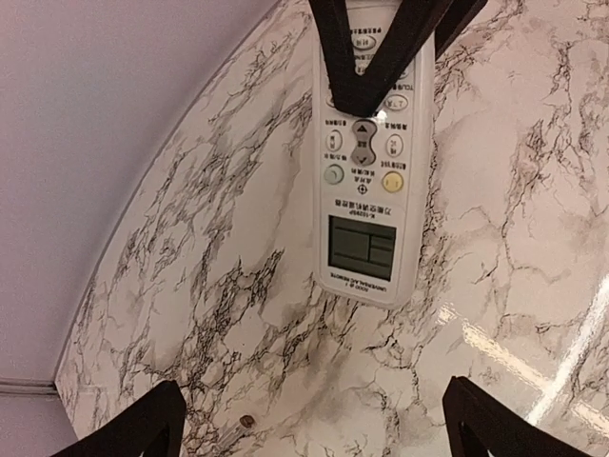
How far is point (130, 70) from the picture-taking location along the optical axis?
0.42 metres

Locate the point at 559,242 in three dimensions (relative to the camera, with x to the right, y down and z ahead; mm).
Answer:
(219, 6, 223)

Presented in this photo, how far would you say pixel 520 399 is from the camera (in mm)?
203

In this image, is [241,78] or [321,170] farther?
[241,78]

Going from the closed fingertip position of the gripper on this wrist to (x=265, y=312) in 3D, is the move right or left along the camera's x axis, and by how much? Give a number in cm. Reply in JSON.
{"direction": "left", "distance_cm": 4.7}

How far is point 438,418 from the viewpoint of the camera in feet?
0.75

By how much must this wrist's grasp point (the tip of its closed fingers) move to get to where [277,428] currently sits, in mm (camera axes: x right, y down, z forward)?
(-34, 143, 191)

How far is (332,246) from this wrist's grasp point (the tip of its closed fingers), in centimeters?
7.0

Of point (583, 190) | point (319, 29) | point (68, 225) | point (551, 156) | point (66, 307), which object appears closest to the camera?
point (319, 29)

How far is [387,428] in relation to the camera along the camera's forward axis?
9.57 inches

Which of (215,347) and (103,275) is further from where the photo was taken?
(103,275)

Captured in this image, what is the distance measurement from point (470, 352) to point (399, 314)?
7.2 centimetres

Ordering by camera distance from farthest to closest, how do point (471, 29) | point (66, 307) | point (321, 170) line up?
1. point (66, 307)
2. point (471, 29)
3. point (321, 170)

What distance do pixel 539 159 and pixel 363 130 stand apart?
0.24 m

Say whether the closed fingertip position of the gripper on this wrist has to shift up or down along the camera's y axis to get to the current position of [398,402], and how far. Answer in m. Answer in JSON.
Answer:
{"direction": "down", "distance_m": 0.092}

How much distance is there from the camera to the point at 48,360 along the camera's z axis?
1.685 feet

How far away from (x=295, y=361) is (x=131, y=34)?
52.0cm

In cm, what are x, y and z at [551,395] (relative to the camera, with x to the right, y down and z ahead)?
(19.9, 13.3, 19.1)

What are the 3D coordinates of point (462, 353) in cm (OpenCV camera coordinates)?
(12.8, 9.9, 23.7)

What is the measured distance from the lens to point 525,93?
0.882 feet

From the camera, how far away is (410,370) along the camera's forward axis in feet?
0.82

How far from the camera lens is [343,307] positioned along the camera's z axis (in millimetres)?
295

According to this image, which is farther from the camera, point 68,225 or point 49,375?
point 49,375

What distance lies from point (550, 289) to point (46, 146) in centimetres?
66.0

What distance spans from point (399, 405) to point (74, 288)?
0.61m

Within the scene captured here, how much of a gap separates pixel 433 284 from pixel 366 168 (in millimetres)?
181

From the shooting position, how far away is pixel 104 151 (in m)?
0.46
